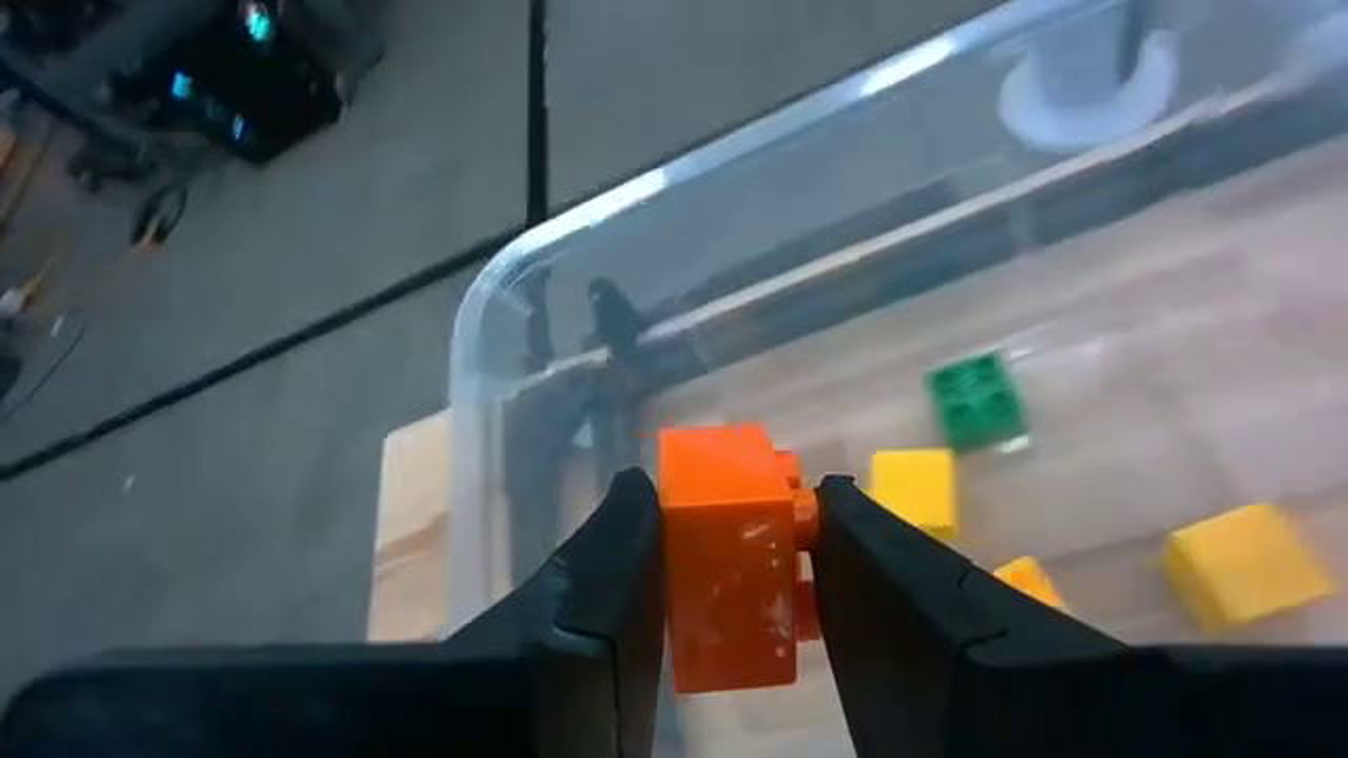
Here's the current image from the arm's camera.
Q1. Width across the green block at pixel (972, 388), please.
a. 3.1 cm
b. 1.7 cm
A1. a.

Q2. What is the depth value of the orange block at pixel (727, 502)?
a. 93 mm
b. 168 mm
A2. a.

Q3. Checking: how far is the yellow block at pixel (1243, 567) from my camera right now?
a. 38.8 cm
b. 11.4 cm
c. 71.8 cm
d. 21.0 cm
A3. d.

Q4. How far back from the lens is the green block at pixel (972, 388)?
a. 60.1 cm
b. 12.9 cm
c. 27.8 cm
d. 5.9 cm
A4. c.

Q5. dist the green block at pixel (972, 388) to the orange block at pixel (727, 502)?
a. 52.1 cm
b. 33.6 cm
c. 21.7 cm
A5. c.

